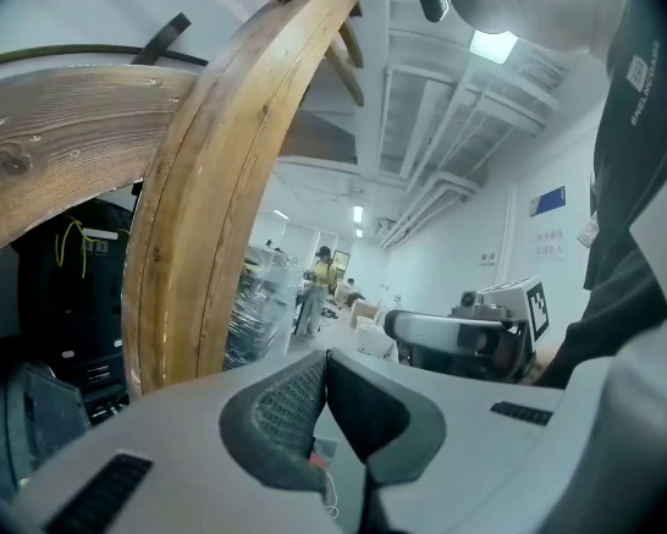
From where the picture was taken, pixel (381, 219) is about 11.0 feet away.
The distance from pixel (182, 124) to pixel (233, 108) is 0.3 feet.
The Euclidean distance from pixel (191, 109) to pixel (364, 132) measures 5.8 feet.
